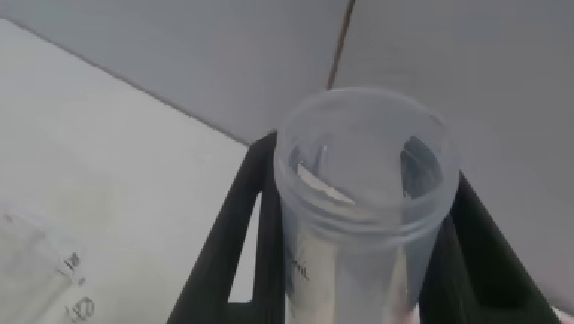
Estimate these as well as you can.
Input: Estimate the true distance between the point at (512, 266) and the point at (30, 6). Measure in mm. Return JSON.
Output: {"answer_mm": 510}
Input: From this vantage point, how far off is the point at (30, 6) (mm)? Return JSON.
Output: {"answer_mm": 472}
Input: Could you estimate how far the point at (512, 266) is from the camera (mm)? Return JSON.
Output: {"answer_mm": 82}
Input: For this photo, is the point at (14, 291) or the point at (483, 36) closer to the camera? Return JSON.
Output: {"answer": "point at (483, 36)"}
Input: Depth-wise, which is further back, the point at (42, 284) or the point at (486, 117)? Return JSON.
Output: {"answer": "point at (42, 284)"}
